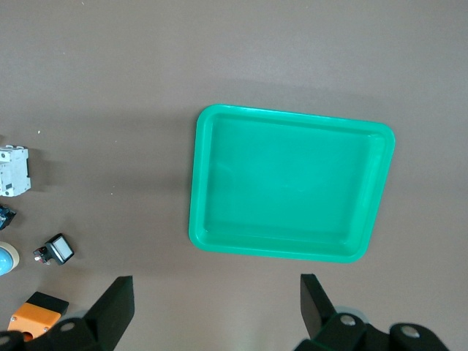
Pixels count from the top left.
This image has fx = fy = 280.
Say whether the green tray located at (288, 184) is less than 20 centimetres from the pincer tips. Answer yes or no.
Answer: no
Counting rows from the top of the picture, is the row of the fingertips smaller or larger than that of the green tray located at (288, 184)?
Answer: larger
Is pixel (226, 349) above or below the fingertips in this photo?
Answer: below
